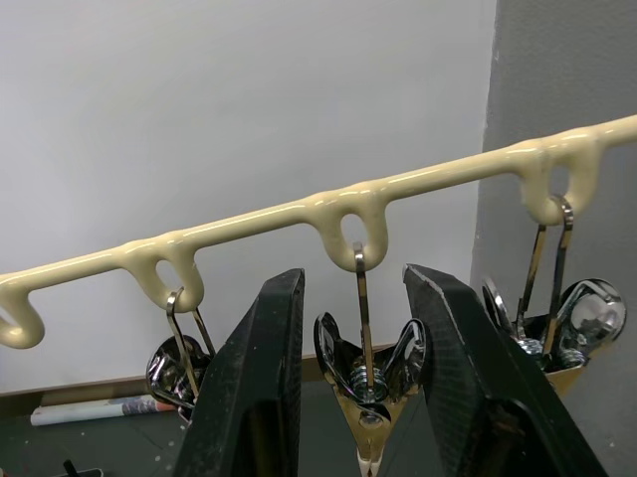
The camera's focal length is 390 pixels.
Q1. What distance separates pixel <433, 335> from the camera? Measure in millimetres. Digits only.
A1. 82

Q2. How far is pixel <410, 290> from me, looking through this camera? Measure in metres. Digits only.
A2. 0.098

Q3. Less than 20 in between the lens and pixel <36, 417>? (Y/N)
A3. N

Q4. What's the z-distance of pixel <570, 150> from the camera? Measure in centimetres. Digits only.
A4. 10.6

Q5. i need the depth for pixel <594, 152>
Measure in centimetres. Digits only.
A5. 10.6

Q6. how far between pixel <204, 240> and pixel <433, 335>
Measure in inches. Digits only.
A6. 2.6

